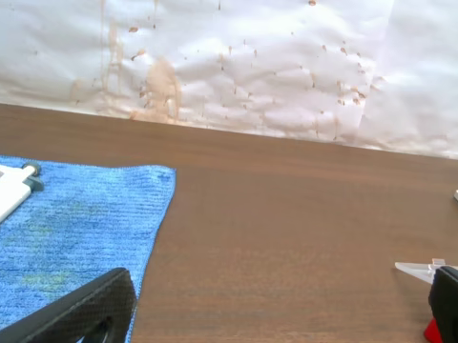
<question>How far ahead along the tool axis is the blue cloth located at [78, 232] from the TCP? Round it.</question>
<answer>Around 0.18 m to go.</answer>
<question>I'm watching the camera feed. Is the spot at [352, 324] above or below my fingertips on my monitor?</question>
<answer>In the picture, the spot at [352, 324] is below the fingertips.</answer>
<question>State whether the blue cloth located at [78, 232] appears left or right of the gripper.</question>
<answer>From what I can see, left.</answer>
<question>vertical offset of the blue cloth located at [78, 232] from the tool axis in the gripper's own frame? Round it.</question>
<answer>Move the gripper 0.13 m down.</answer>
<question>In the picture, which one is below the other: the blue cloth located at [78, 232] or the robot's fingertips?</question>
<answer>In the picture, the robot's fingertips are below the blue cloth located at [78, 232].</answer>
